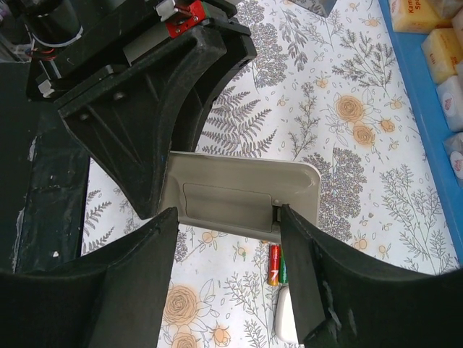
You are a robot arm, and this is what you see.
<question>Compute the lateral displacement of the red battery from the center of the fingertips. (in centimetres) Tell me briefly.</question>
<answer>Looks like 4.6 centimeters right.</answer>
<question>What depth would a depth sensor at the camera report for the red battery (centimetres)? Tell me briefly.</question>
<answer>Roughly 31.2 centimeters.</answer>
